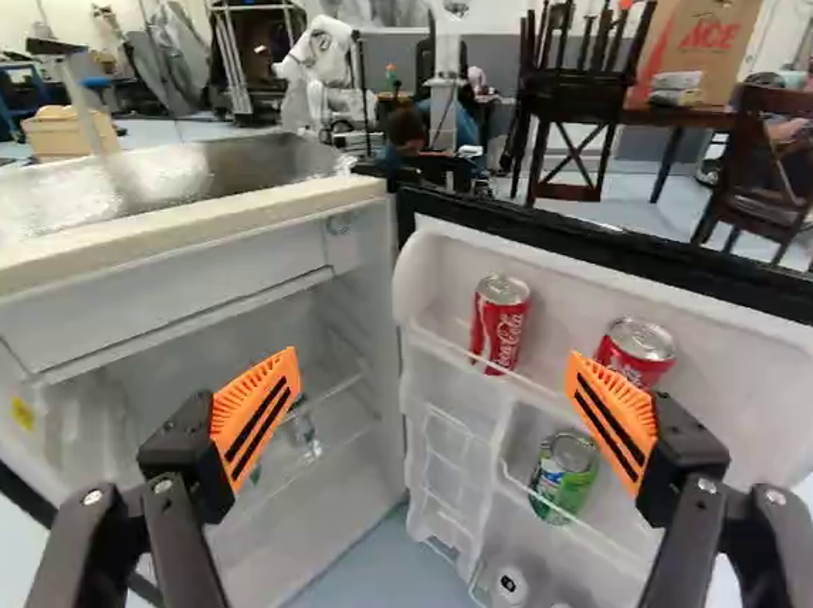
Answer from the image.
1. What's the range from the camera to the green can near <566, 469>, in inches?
14.8
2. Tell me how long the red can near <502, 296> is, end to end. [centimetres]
9.3
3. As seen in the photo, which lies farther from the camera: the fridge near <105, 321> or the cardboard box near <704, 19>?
cardboard box
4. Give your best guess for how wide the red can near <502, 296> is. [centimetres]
4.9
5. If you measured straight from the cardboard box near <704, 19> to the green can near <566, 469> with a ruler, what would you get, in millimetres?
2535
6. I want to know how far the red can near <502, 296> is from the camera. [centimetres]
33.7
